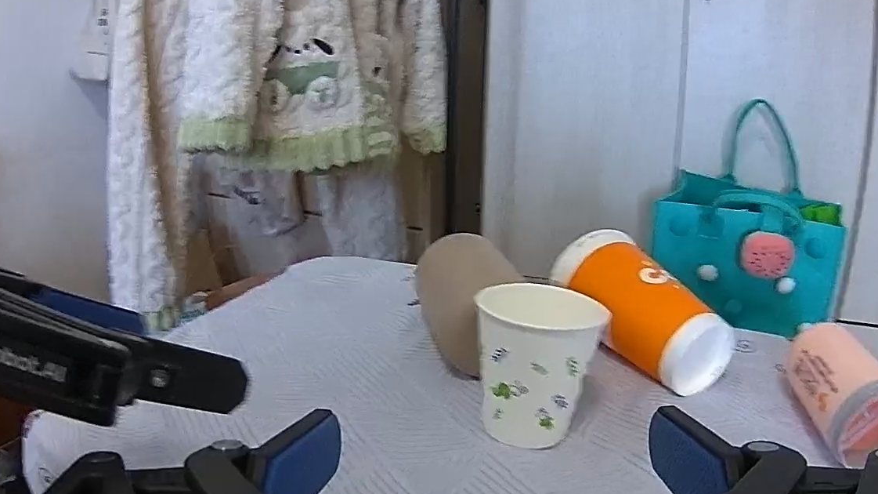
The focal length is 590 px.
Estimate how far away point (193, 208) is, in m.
1.44
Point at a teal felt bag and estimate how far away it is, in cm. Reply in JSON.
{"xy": [761, 253], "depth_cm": 76.9}
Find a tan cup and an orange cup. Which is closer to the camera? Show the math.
Tan cup: at (861, 409), depth ~ 28.7 cm
Orange cup: at (662, 328), depth ~ 38.2 cm
Compare the depths: 28.7 < 38.2
Closer to the camera: tan cup
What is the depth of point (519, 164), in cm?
105.9
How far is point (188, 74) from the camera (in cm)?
69.4
